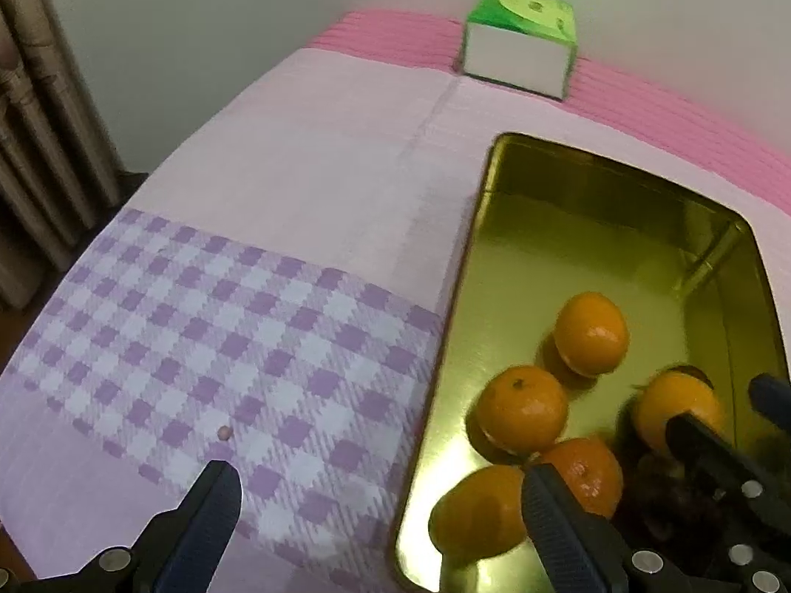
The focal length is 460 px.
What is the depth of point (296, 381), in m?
0.207
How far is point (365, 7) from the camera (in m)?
0.435
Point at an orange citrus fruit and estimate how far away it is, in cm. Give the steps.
Position in the image: (523, 407)
Endpoints: (487, 437), (559, 383)
Apparent span = sqrt((559 - 487)^2 + (437 - 383)^2) = 90 px
True span: about 3.6 cm
Depth = focal length * true span / apparent span = 460 * 3.6 / 90 = 18.4 cm
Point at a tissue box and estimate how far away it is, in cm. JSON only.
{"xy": [518, 37], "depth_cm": 29.8}
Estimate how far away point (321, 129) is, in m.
0.302
